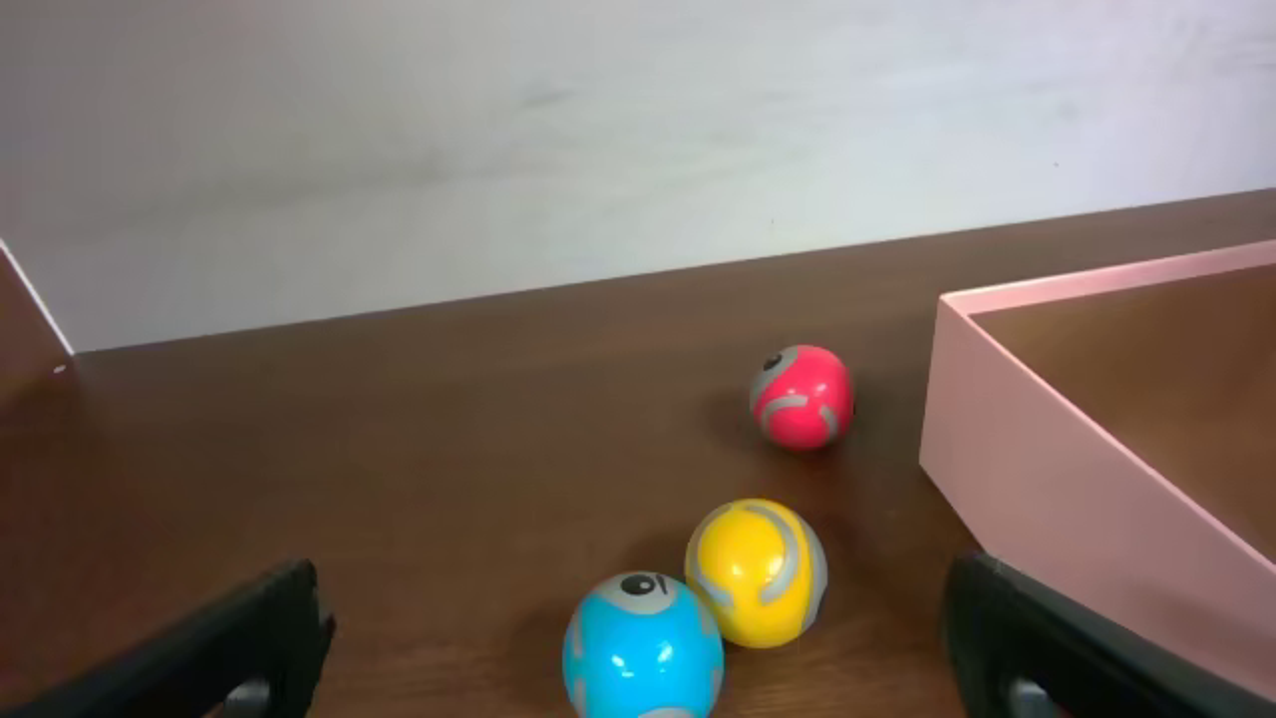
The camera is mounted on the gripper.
if the fingers only open to 90 mm, is the red ball near 804,395 too wide for them?
1: No 2: Yes
Answer: 1
Relative to the yellow ball near 754,551, where is the red ball near 804,395 along the camera's left/right, up/down and forward/back axes?
1: 44 mm to the right, 55 mm up and 98 mm forward 2: 44 mm to the right, 55 mm down and 98 mm forward 3: 44 mm to the left, 55 mm up and 98 mm forward 4: 44 mm to the left, 55 mm down and 98 mm forward
Answer: 1
